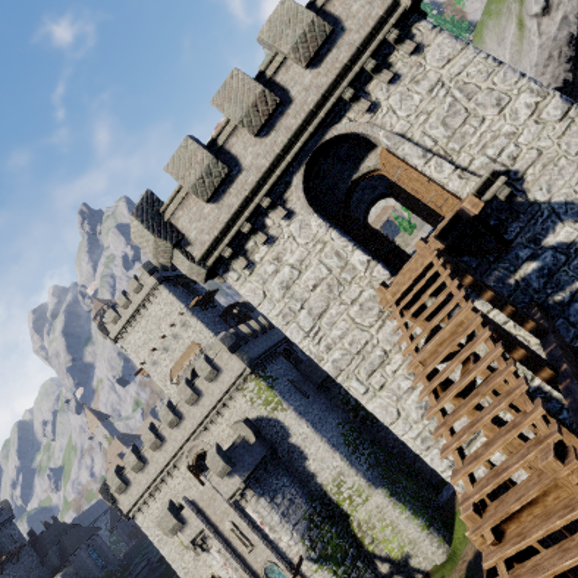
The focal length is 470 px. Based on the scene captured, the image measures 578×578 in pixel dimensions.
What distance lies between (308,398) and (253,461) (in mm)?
8391

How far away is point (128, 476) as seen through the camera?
47159mm

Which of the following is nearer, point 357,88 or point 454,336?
point 454,336

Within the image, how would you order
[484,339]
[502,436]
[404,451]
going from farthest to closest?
[404,451]
[484,339]
[502,436]

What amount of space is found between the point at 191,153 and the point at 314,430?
33.4 m

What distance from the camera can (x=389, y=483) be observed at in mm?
43508

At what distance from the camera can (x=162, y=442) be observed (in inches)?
1800

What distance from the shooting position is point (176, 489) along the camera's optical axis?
46.4m

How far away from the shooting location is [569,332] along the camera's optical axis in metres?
13.1

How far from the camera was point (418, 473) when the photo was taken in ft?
157

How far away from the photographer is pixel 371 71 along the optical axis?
13.3 meters

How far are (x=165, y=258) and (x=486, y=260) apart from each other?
952cm

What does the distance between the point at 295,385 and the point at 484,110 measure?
121ft

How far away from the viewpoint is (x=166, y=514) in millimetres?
41828

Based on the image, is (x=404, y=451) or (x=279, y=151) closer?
(x=279, y=151)

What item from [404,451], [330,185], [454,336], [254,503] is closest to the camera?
[454,336]

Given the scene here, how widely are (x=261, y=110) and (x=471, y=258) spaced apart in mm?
7178

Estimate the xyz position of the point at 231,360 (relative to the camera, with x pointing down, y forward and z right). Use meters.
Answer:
(6.19, 43.69, -5.49)

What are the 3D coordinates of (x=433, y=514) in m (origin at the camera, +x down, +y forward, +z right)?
(17.50, 42.90, 11.07)

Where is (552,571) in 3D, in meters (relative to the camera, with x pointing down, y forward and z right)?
(3.06, 6.27, 2.85)

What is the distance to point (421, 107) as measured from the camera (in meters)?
13.4

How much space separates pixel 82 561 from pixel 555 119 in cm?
8661
